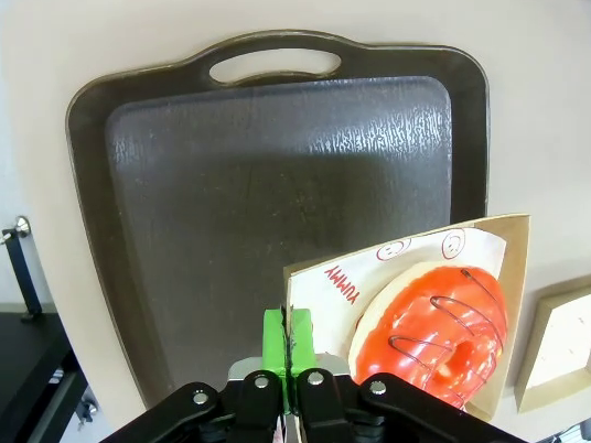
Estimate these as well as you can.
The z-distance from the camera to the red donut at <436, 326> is 166 millimetres.
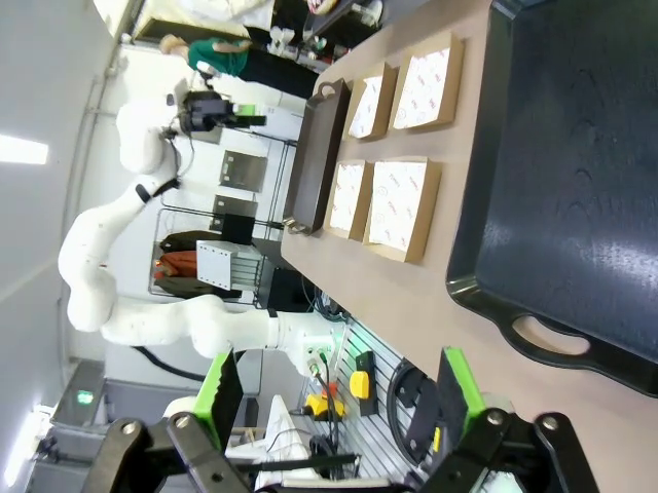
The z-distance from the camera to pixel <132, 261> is 3943 millimetres.
